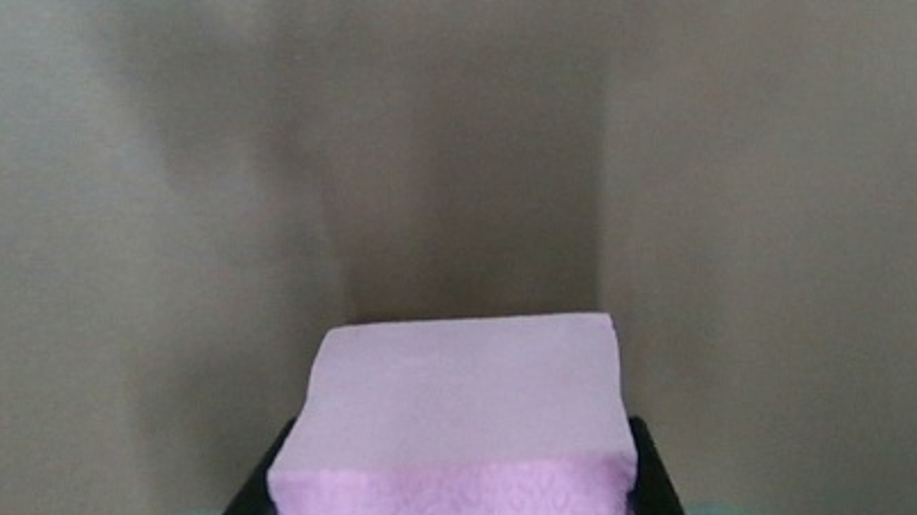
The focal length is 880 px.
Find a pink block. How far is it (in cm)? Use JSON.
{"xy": [452, 475], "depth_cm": 12.7}
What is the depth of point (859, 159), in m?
0.239
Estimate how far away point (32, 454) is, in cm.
18.7
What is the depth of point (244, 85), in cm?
18.1
